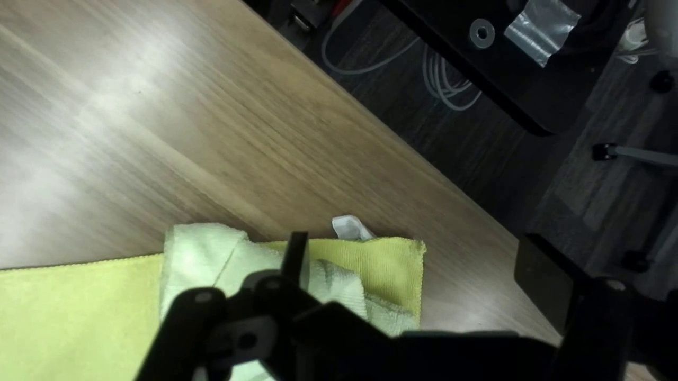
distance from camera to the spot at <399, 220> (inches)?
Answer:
11.7 inches
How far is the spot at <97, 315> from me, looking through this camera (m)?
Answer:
0.233 meters
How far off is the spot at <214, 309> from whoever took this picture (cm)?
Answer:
10.2 centimeters
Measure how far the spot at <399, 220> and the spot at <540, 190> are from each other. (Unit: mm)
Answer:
1077 millimeters
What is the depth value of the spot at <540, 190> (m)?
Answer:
1.208 meters
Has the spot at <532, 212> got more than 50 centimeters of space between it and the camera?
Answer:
Yes
